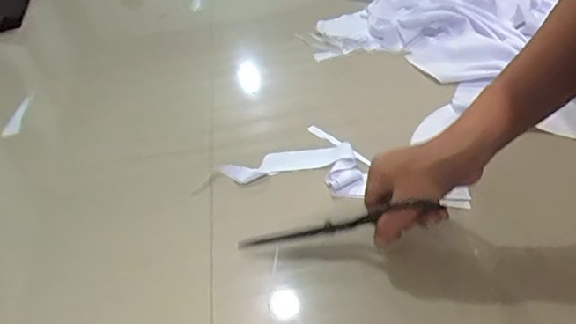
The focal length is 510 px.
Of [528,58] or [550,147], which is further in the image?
[550,147]

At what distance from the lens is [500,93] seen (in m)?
0.474

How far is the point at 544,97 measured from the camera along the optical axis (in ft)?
1.550

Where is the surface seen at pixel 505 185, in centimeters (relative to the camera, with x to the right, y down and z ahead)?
(28.2, 3.0, 65.5)

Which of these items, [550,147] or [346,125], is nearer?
[550,147]

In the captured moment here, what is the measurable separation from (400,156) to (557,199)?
27.3 centimetres

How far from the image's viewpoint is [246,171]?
0.650 metres

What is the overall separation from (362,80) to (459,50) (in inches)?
6.57

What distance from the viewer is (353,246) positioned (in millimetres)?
565

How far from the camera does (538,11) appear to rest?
31.81 inches

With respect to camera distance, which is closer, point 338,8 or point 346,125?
point 346,125

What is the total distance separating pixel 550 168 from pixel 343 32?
441 millimetres

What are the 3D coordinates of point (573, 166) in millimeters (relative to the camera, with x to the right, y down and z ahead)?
(366, 6, 649)

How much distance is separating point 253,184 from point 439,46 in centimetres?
44.0

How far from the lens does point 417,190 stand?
0.491 m

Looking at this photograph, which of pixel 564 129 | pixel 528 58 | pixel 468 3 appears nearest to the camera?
pixel 528 58

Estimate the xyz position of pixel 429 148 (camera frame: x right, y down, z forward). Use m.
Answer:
(0.138, -0.013, 0.493)

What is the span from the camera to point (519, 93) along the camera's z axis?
1.547 ft

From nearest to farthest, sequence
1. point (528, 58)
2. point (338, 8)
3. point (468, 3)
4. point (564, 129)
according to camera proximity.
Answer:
point (528, 58) → point (564, 129) → point (468, 3) → point (338, 8)

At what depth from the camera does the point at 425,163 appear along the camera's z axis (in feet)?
1.598

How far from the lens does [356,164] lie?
2.161 ft

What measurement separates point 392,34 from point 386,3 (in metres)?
0.121

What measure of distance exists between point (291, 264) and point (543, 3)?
606 millimetres
